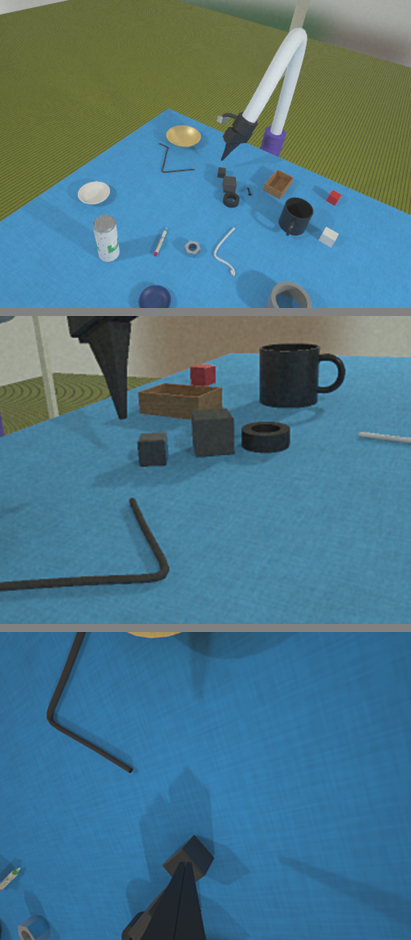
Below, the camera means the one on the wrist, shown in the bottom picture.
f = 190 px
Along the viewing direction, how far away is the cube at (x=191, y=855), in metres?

In this image, the depth of the cube at (x=191, y=855) is roughly 0.148 metres.

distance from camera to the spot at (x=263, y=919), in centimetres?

The spot at (x=263, y=919) sits 16.3 centimetres from the camera.

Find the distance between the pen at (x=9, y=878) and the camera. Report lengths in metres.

Looking through the camera, the pen at (x=9, y=878) is about 0.290 metres away.

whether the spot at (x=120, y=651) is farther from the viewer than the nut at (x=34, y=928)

no

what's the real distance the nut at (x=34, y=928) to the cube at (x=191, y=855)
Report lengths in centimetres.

The estimated distance from the cube at (x=191, y=855) to the nut at (x=34, y=928) is 32.2 centimetres.

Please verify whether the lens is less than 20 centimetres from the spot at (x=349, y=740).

yes

